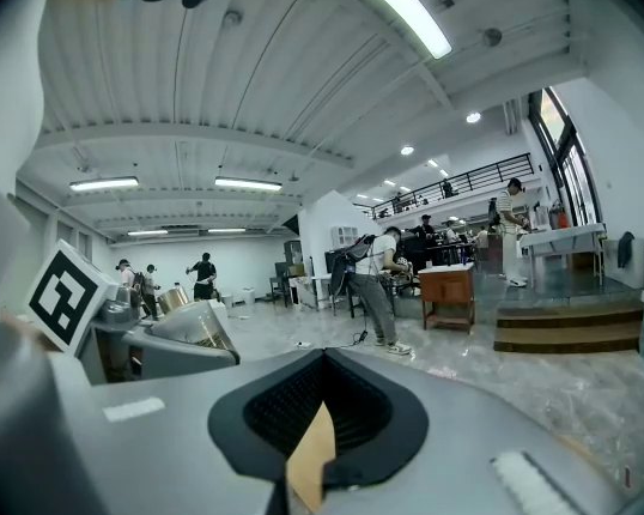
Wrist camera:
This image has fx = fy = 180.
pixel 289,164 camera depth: 290 cm
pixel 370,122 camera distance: 206 cm
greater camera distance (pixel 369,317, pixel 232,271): pixel 232,271
